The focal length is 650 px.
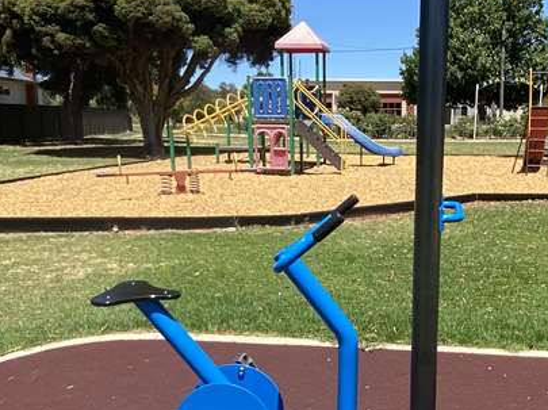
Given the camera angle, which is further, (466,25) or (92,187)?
(466,25)

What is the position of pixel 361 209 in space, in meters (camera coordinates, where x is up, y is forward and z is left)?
(-0.07, 10.23, -1.39)

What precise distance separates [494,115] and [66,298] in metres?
52.1

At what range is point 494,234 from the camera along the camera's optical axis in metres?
8.37

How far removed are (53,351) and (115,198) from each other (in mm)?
8860

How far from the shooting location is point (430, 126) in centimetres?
199

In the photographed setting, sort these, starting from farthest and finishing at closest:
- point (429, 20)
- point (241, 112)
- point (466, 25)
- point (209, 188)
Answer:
point (466, 25)
point (241, 112)
point (209, 188)
point (429, 20)

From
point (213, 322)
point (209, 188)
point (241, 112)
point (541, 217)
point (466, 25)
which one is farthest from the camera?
point (466, 25)

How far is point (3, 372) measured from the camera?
4366mm

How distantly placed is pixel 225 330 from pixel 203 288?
1.22m

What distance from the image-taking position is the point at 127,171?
62.6ft

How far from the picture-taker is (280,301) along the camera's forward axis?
18.9 feet

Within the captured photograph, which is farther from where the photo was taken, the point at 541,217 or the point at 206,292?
the point at 541,217

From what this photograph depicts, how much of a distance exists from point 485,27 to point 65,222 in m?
47.4

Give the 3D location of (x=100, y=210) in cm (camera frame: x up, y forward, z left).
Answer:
(-12, 1181, 292)

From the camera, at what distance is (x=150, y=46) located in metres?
24.4

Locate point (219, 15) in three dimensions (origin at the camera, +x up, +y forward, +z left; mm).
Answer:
(6489, 23748, 1765)

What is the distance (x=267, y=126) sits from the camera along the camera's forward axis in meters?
18.2

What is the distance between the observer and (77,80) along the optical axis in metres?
35.0

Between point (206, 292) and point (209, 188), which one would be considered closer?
point (206, 292)

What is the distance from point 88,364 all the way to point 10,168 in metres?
17.8

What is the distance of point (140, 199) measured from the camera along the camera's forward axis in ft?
43.0

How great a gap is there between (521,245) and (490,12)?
4797cm
